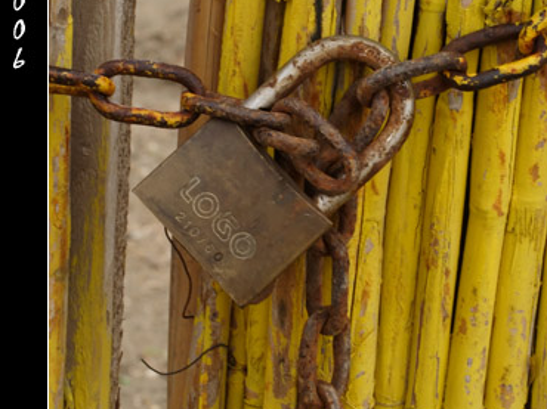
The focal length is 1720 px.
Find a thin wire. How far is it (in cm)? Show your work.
Location: (188, 316)
Edges: (166, 229), (192, 365)
Span in the image = sqrt((192 - 166)^2 + (365 - 229)^2) = 138 px
Physical span ≈ 5.7 cm
Distance from the camera = focal length * physical span / span in the image = 1720 * 5.7 / 138 = 71.0 cm
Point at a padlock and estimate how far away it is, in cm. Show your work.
Location: (255, 186)
Edges: (189, 251), (393, 56)
Span in the image = sqrt((393 - 189)^2 + (251 - 56)^2) = 282 px
Physical span ≈ 10.7 cm
Distance from the camera = focal length * physical span / span in the image = 1720 * 10.7 / 282 = 65.3 cm
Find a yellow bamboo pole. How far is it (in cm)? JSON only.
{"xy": [376, 194], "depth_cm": 67.0}
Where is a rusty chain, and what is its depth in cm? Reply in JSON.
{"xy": [333, 179], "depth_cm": 63.6}
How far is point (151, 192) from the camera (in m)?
0.65
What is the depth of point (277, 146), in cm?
63.5
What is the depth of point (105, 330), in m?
0.71
